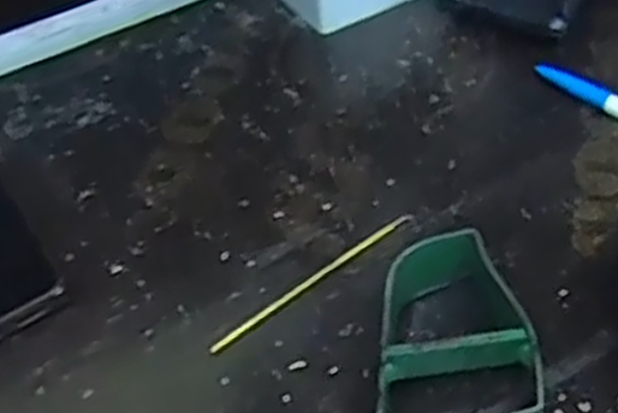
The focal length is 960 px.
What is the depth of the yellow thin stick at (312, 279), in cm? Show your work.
Edges: (209, 352), (407, 215)
Real size: about 10.4 cm
Apparent size = sqrt((407 - 209)^2 + (352 - 215)^2) = 241 px
Distance from the camera = focal length * real size / apparent size = 960 * 10.4 / 241 = 41.4 cm
